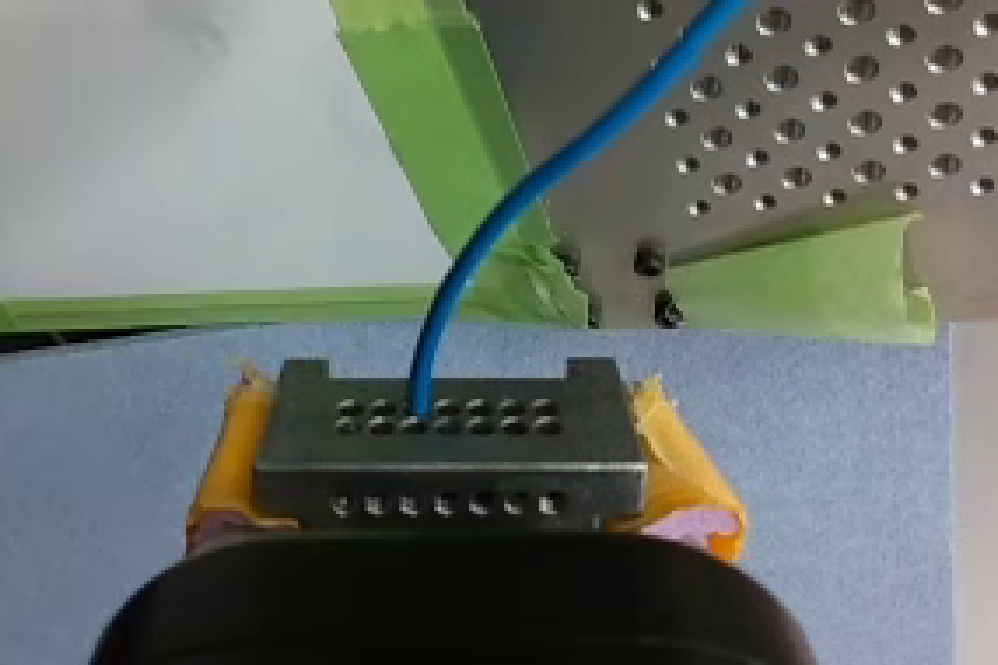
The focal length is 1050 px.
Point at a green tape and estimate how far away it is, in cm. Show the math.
Position in the image: (817, 285)
Edges: (667, 280), (905, 280)
Apparent size = 905 - 667 = 238 px
True size ≈ 7.7 cm
Depth = focal length · true size / apparent size = 1050 · 7.7 / 238 = 34.0 cm
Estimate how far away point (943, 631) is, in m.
0.540
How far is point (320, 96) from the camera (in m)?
0.339
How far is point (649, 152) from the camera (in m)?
0.327
